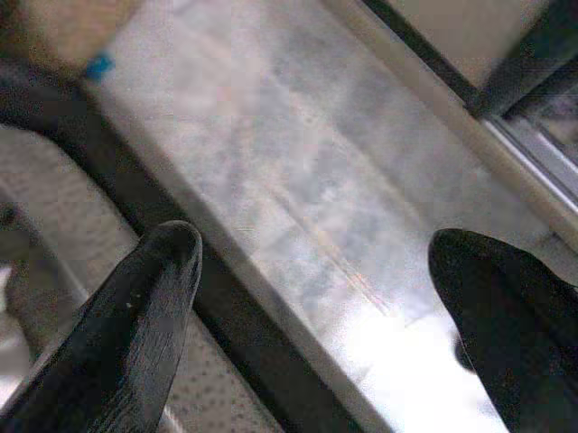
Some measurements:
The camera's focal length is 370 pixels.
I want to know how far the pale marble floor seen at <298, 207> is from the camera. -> Estimated at 26.8 inches.
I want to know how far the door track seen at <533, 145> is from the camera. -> Estimated at 20.8 inches.
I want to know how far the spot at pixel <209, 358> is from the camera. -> Estimated at 17.6 inches.
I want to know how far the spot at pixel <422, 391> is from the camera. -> Estimated at 25.0 inches.
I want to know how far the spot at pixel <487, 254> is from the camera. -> Estimated at 3.0 inches.
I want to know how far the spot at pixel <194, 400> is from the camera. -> Estimated at 15.5 inches.
